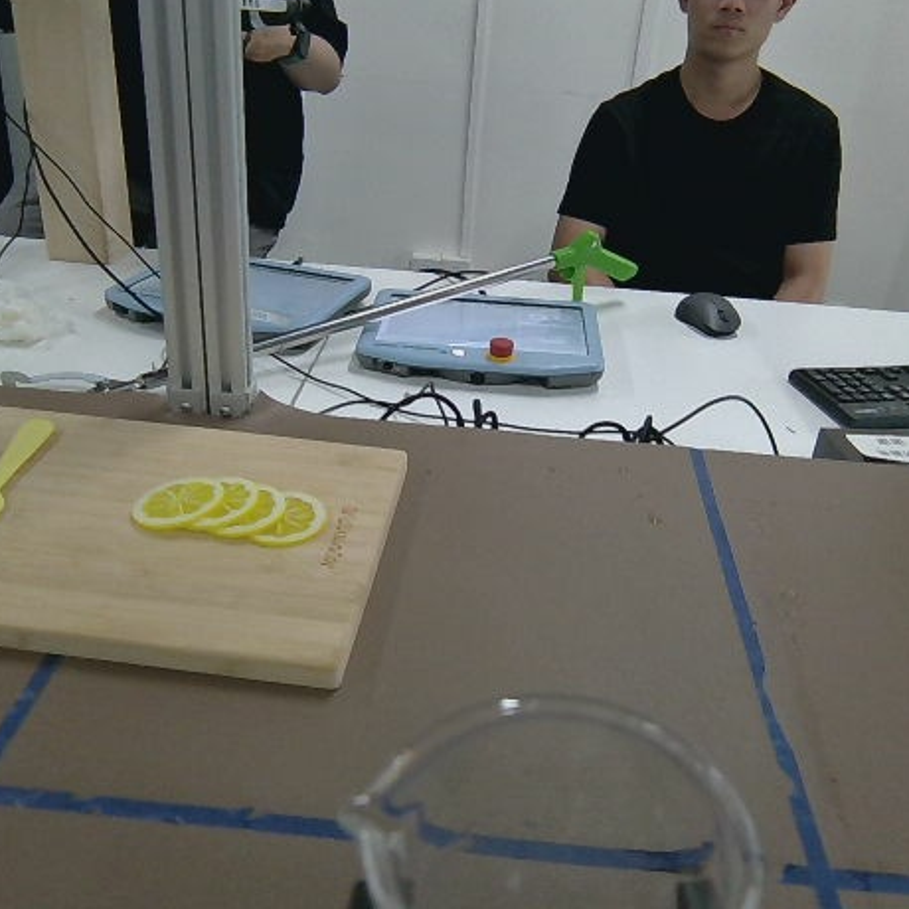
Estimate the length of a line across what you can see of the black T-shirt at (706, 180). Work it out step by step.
Actual size ≈ 46.5 cm
Opposite edges: (572, 170), (836, 190)
Size in the image = √((836 - 572)² + (190 - 170)²) = 265 px
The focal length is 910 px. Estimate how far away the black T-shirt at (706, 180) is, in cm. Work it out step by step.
Depth = focal length × actual size / size in the image = 910 × 46.5 / 265 = 159.7 cm
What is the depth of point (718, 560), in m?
0.629
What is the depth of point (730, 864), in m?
0.398
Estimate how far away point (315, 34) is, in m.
1.584
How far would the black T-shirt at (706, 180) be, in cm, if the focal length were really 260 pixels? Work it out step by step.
Depth = focal length × actual size / size in the image = 260 × 46.5 / 265 = 45.6 cm
